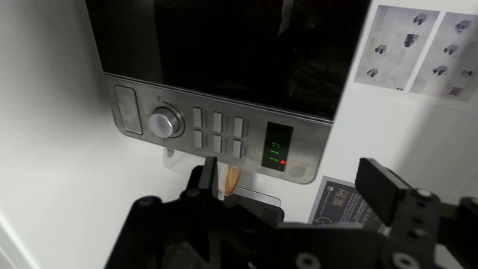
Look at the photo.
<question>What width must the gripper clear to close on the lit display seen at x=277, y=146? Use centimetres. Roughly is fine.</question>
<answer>Just about 2 cm.</answer>
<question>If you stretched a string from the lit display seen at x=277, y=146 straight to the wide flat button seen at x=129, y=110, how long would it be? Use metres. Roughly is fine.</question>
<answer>Somewhere around 0.17 m.</answer>
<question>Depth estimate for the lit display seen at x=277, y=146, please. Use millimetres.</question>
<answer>260 mm from the camera.</answer>
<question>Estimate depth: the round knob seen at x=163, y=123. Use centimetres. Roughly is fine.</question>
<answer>I'd say 28 cm.</answer>
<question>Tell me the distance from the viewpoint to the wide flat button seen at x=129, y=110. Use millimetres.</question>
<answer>That's 305 mm.</answer>
